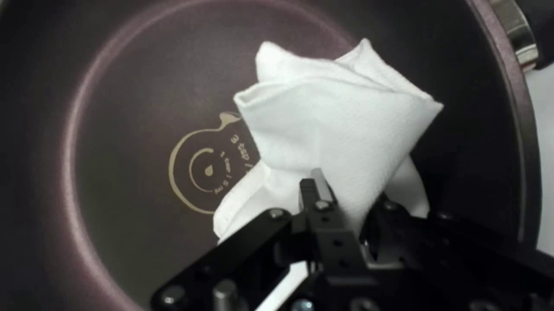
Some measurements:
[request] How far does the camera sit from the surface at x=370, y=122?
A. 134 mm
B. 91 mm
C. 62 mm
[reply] A
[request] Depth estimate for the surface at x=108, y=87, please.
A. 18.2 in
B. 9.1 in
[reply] B
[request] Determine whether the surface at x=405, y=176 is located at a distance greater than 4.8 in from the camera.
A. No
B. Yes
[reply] B
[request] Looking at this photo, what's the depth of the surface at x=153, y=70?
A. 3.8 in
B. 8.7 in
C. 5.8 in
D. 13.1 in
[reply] B
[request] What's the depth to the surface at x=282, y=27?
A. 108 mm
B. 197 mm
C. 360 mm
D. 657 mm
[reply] B
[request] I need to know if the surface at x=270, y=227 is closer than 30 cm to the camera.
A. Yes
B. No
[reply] A
